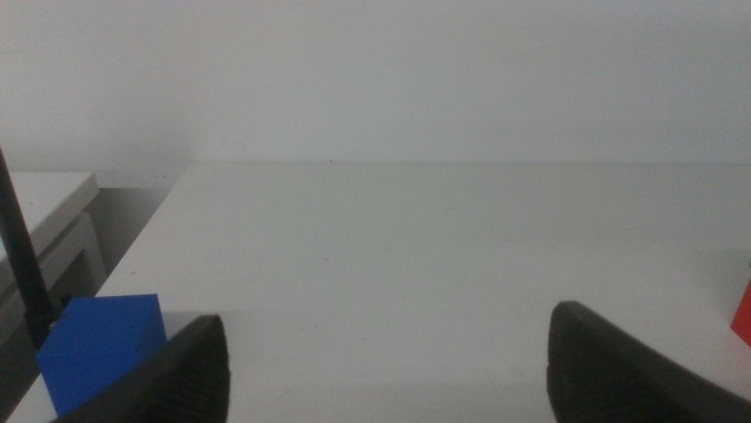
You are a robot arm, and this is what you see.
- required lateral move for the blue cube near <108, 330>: Left
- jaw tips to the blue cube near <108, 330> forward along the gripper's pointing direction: 16.1 centimeters
